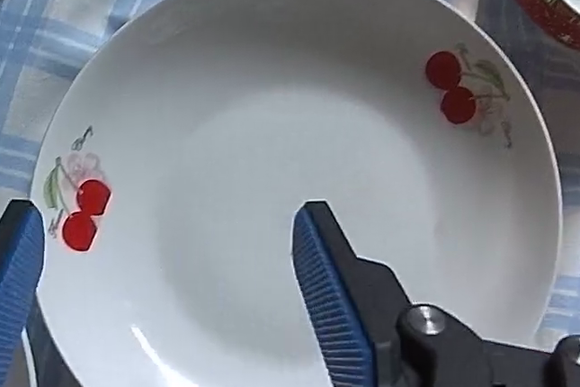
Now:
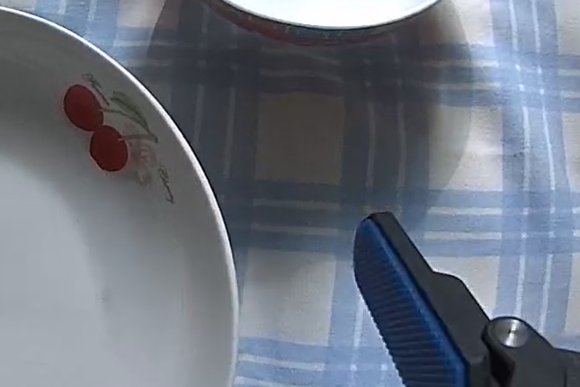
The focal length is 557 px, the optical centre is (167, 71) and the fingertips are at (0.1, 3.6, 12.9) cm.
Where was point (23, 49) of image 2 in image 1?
[399, 16]
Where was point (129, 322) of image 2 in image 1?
[459, 250]
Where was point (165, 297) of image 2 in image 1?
[492, 231]
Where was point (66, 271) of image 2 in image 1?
[407, 203]
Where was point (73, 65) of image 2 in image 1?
[445, 34]
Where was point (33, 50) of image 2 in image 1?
[408, 18]
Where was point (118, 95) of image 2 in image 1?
[482, 63]
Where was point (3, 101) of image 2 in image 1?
[368, 56]
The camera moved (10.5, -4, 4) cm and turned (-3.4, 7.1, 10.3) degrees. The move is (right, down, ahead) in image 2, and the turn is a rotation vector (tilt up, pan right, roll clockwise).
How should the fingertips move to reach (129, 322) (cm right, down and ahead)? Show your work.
Match in image 1: (459, 250)
Lens distortion: too large to triangulate
Depth ≈ 16.0 cm
Right of the camera ≈ -1.2 cm
Down from the camera ≈ 7.8 cm
Offset = (right, down, depth) − fingertips = (-1.2, 7.8, 16.0) − (0.1, 3.6, 12.9) = (-1.3, 4.2, 3.1) cm
If I closed now, would that point be between the fingertips? no
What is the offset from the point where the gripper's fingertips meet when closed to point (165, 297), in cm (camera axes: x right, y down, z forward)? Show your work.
Match in image 1: (492, 231)
Lens distortion: too large to triangulate
Depth ≈ 15.3 cm
Right of the camera ≈ -0.1 cm
Down from the camera ≈ 6.6 cm
Offset = (right, down, depth) − fingertips = (-0.1, 6.6, 15.3) − (0.1, 3.6, 12.9) = (-0.2, 3.0, 2.4) cm
If I closed now, would that point be between the fingertips? no
